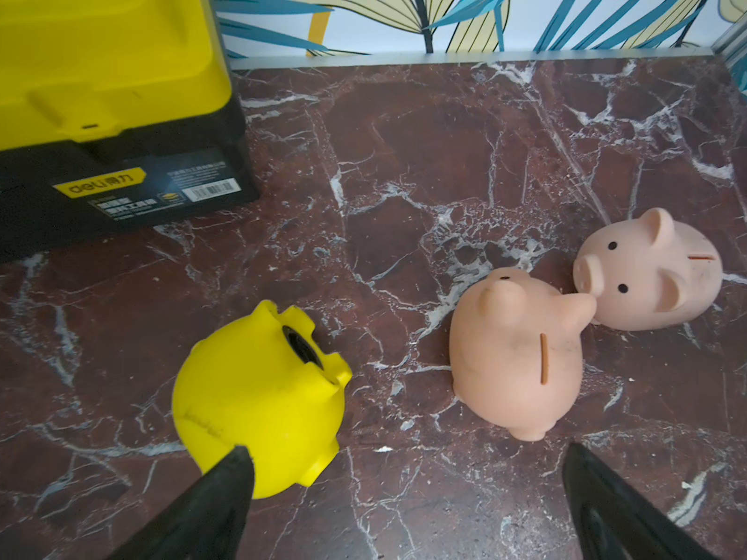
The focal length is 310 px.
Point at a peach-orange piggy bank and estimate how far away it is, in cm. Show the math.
Location: (515, 351)
Endpoints: (491, 422), (541, 281)
Size in the image = sqrt((541 - 491)^2 + (422 - 281)^2) = 150 px
Physical size: about 10.6 cm
Depth = focal length * physical size / size in the image = 310 * 10.6 / 150 = 21.9 cm
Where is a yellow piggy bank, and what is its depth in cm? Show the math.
Location: (260, 386)
Endpoints: (216, 331), (315, 478)
Size in the image = sqrt((315 - 216)^2 + (478 - 331)^2) = 177 px
Physical size: about 11.0 cm
Depth = focal length * physical size / size in the image = 310 * 11.0 / 177 = 19.3 cm
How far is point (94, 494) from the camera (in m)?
0.24
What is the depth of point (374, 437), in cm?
27.9
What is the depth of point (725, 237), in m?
0.41
